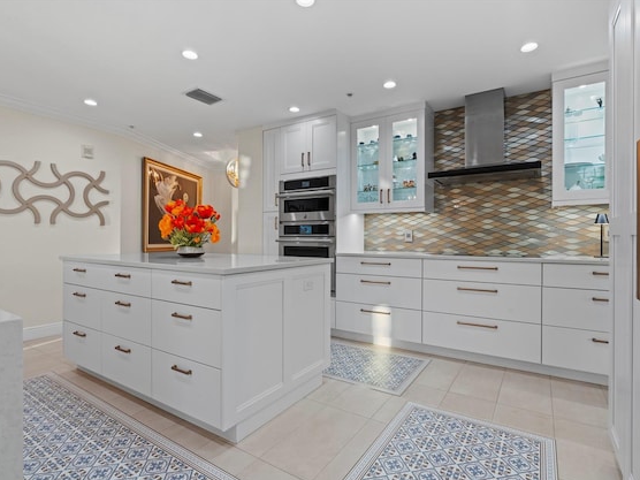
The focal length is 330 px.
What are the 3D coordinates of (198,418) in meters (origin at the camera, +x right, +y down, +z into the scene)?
(-0.62, 0.91, 1.71)

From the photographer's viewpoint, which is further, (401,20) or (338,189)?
(338,189)

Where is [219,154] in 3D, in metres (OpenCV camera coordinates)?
(-1.70, -1.44, 5.69)

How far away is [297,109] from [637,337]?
3.33 meters

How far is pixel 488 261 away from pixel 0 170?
4634 mm

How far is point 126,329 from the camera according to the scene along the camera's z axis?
2.11m

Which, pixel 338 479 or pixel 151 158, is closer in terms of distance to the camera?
pixel 338 479

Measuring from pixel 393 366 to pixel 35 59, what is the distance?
12.2 feet

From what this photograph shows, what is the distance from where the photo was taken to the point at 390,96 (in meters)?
3.23

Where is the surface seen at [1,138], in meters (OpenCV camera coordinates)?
(-3.13, -1.00, 3.36)

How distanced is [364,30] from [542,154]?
79.7 inches

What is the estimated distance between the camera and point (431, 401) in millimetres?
2159

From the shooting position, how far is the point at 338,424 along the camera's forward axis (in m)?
1.90

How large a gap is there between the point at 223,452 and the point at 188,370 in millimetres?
439

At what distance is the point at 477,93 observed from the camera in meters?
3.12

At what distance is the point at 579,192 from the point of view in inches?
104

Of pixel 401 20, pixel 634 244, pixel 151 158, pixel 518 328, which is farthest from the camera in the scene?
pixel 151 158

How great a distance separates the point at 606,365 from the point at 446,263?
1.28 m

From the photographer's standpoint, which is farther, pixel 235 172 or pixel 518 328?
pixel 235 172

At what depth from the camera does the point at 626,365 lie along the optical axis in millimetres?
1252

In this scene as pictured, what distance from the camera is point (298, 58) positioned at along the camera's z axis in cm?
258

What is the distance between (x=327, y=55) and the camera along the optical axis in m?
2.54

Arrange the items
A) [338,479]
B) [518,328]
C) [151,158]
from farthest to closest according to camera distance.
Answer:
[151,158], [518,328], [338,479]
